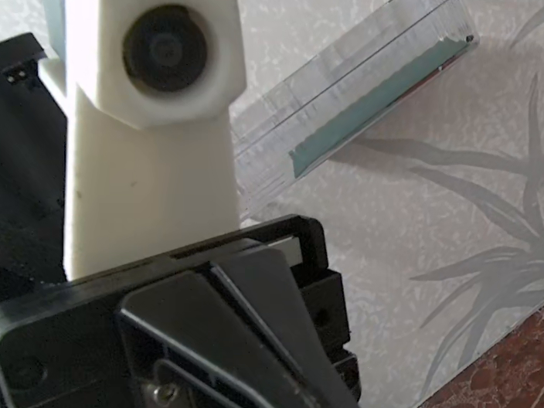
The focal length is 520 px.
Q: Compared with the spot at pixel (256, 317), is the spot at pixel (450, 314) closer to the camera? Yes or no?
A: No
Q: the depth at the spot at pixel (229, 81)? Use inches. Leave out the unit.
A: 5.8
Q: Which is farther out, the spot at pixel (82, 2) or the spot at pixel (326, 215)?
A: spot at pixel (326, 215)
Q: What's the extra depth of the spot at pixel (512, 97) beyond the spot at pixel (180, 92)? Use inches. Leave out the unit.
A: 19.3
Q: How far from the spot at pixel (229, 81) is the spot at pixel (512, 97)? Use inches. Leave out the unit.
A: 23.2
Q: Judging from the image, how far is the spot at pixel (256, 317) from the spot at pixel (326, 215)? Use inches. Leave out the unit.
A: 21.7
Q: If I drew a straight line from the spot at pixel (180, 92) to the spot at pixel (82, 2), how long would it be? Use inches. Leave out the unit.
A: 1.1
